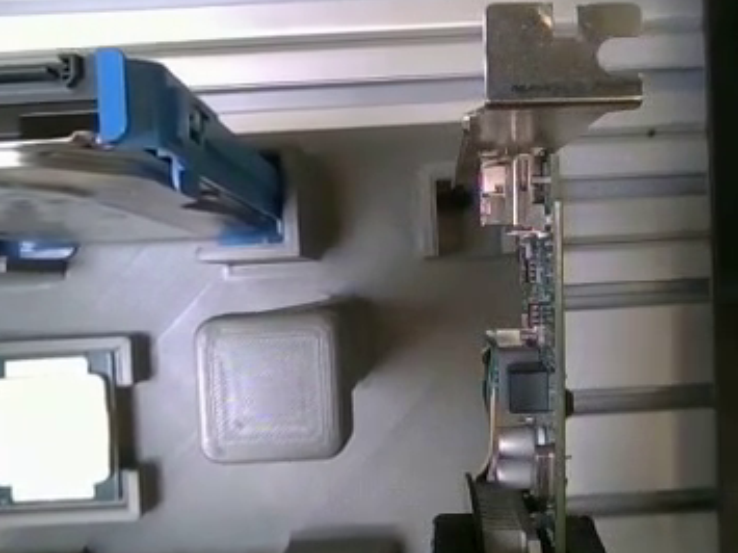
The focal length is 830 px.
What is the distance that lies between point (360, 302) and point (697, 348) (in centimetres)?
12.6

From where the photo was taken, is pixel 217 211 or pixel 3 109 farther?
pixel 217 211

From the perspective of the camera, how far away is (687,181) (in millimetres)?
294

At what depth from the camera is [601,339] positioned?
11.72 inches

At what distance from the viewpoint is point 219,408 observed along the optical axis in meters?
0.16

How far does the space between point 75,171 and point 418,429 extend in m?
0.17

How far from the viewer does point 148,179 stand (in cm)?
17.7

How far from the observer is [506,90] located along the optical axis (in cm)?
13.3

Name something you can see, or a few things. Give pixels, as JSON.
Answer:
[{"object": "gpu", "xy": [531, 344]}]

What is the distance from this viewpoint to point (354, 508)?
11.80 inches

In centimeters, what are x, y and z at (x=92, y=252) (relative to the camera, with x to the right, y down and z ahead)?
(-9.8, -0.8, 30.7)

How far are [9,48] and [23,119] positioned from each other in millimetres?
187

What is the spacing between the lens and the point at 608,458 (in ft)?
0.98

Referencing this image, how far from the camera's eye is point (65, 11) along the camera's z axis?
0.32m

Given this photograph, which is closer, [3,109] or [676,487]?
[3,109]

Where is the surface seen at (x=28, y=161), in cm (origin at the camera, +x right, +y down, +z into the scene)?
(-6.3, -2.1, 16.0)

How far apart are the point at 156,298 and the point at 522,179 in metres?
0.18

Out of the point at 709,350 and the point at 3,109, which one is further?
the point at 709,350
